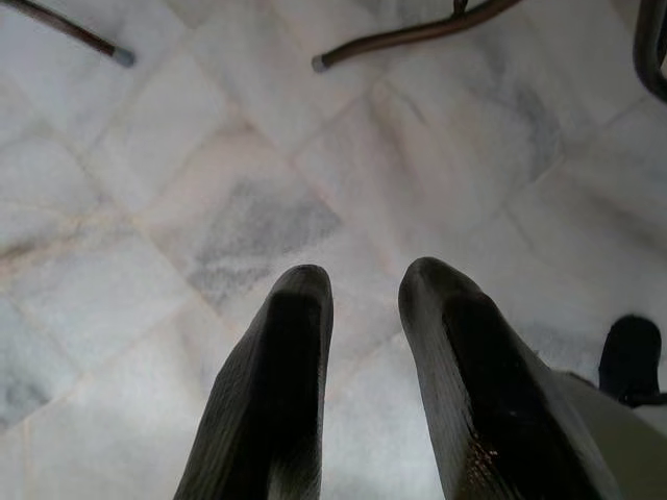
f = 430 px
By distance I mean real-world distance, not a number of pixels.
The direct distance between the spot at (515, 169) and the spot at (470, 252) works out to 15.2 cm.
Of the pair the spot at (59, 152) and the spot at (561, 351), the one farther out is the spot at (59, 152).
The camera sees the spot at (364, 286) at a depth of 67.4 cm.
Looking through the camera, the spot at (515, 169) is about 67.1 cm away.
The Euclidean distance from the spot at (561, 351) to the spot at (364, 286) measures 31.4 cm.
Seen from the camera, the spot at (42, 482) lies at a depth of 69.5 cm.
The scene depth at the spot at (188, 395) is 68.6 cm.
The spot at (470, 252) sits 66.4 cm from the camera.
